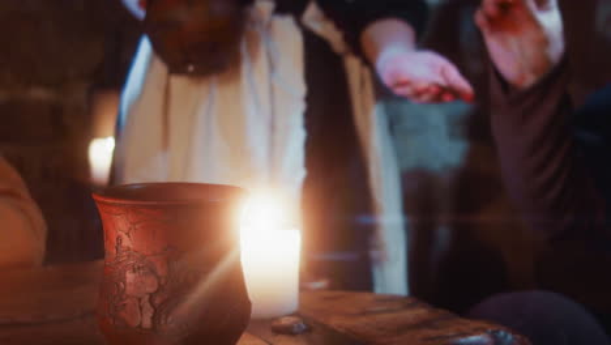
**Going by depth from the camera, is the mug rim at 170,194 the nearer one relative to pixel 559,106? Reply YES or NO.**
YES.

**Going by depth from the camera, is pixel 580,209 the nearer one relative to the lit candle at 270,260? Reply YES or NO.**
NO.

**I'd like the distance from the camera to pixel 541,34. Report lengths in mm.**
861mm.

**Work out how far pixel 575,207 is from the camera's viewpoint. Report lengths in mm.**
928mm.

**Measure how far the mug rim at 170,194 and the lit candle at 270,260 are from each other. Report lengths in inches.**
4.1in.

